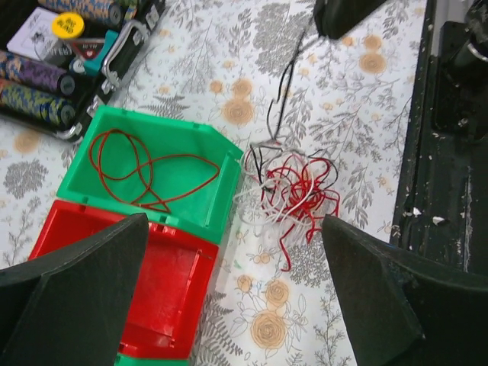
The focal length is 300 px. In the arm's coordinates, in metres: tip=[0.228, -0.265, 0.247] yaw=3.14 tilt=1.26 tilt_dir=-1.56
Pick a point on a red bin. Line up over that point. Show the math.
Red bin: at (166, 284)
Where the gripper would land: (246, 271)
Error right in the image ≈ -0.095 m
Error up in the image ≈ -0.015 m
Image right, in the arm's axes = (cos(yaw), sin(yaw)) = (cos(3.14), sin(3.14)) = (-1.000, 0.002)
Image up, in the arm's axes = (-sin(yaw), cos(yaw)) = (-0.002, -1.000)
Move = error right × image right + error up × image up = -0.095 × (-1.000, 0.002) + (-0.015) × (-0.002, -1.000) = (0.095, 0.015) m
Goal = tip + move = (0.228, -0.265) + (0.095, 0.015) = (0.323, -0.250) m
Length of the move = √(0.095² + 0.015²) = 0.096 m
Lined up before the move (within 0.02 m)? 0.096 ≥ 0.02, so no
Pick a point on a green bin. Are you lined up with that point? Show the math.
Green bin: at (217, 191)
Where the gripper would land: (246, 271)
Error right in the image ≈ -0.031 m
Error up in the image ≈ 0.083 m
Image right, in the arm's axes = (cos(yaw), sin(yaw)) = (cos(3.14), sin(3.14)) = (-1.000, 0.002)
Image up, in the arm's axes = (-sin(yaw), cos(yaw)) = (-0.002, -1.000)
Move = error right × image right + error up × image up = -0.031 × (-1.000, 0.002) + 0.083 × (-0.002, -1.000) = (0.031, -0.083) m
Goal = tip + move = (0.228, -0.265) + (0.031, -0.083) = (0.259, -0.348) m
Length of the move = √(0.031² + (-0.083)²) = 0.089 m
Lined up (within 0.02 m)? 0.089 ≥ 0.02, so no
